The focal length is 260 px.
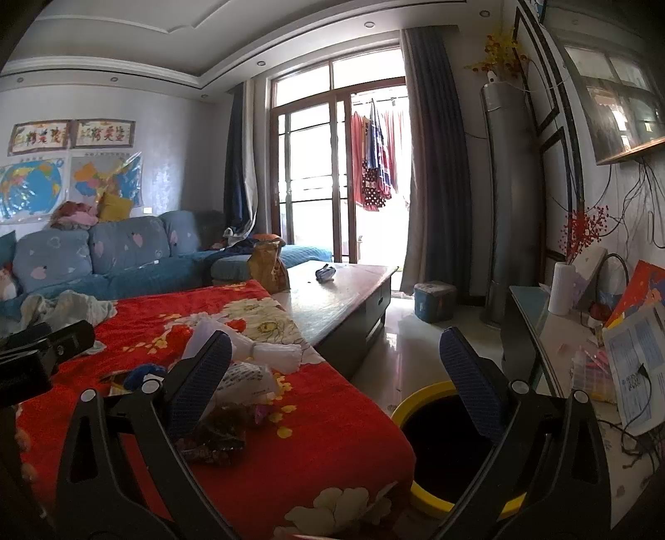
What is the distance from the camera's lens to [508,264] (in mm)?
1478

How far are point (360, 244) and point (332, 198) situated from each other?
58.8 centimetres

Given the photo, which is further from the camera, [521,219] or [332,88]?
[332,88]

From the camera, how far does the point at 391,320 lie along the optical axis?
6.139 feet

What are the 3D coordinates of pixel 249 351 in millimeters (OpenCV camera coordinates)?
(-107, 112, 306)

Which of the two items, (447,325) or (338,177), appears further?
(338,177)

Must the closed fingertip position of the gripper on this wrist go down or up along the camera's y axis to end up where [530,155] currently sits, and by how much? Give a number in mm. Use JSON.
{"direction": "up", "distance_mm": 810}

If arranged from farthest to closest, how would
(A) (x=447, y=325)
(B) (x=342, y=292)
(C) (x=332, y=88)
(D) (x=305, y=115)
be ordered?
(D) (x=305, y=115), (C) (x=332, y=88), (A) (x=447, y=325), (B) (x=342, y=292)

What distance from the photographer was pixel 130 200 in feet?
7.418

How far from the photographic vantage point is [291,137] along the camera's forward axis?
2789 mm

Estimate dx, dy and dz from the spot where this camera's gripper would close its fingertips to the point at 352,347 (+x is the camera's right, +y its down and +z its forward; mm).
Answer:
(85, 326, 946)

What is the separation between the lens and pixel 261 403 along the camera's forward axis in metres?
0.252

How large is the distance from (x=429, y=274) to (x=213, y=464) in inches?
81.31

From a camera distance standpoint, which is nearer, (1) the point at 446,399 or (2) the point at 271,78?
(1) the point at 446,399

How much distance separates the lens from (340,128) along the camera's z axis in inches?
98.48

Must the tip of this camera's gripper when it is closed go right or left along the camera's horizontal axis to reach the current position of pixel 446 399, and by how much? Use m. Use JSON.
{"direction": "right", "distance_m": 0.190}

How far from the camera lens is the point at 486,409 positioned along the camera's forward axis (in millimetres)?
63

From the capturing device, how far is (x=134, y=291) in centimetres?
155.7

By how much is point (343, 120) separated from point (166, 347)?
274.1cm

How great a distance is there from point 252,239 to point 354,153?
1445 mm

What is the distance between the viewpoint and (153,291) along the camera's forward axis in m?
1.682

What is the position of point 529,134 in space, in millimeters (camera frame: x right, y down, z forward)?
(1438, -945, 1268)

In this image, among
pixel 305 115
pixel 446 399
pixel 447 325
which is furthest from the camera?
pixel 305 115

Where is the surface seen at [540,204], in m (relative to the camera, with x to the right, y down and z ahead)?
(1.483, -0.427, 1.346)

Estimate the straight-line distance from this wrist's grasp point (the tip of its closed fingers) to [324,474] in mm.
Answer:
156

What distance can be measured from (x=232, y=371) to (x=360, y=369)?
3.763ft

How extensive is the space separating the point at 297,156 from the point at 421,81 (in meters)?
1.659
